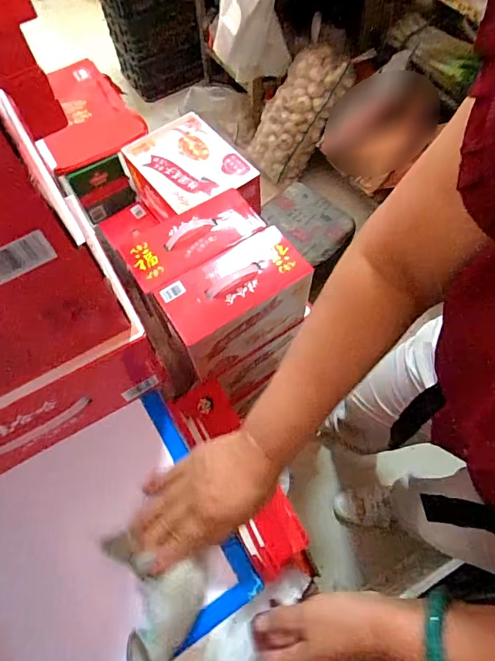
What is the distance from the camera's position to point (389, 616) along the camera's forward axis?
391mm

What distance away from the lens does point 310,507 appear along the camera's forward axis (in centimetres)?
120.3

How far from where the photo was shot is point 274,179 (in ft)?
5.349

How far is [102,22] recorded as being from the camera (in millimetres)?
1954

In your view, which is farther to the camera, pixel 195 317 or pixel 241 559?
pixel 195 317

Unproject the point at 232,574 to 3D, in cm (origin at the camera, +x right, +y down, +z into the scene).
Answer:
(-1.6, 23.6, 43.3)

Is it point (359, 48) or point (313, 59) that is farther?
point (359, 48)

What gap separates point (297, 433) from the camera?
0.394 meters

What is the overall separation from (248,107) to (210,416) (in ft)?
4.552

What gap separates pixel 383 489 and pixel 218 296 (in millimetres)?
741

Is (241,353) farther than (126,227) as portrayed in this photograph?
No

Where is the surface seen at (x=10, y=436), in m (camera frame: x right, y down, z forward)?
(-0.225, 0.099, 0.408)

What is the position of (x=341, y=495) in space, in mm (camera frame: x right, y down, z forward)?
(249, 436, 1182)

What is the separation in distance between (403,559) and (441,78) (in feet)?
5.084

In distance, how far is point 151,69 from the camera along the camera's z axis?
1.921 metres

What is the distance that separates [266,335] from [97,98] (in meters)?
0.809

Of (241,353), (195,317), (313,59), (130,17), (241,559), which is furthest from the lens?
(130,17)

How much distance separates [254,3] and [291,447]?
136.5 cm

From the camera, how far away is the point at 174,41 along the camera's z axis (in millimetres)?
1853

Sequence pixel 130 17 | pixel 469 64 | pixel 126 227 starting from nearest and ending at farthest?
1. pixel 126 227
2. pixel 469 64
3. pixel 130 17

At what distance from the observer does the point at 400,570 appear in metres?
1.064

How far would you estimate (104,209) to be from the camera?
1.131m

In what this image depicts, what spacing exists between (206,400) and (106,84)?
0.919m
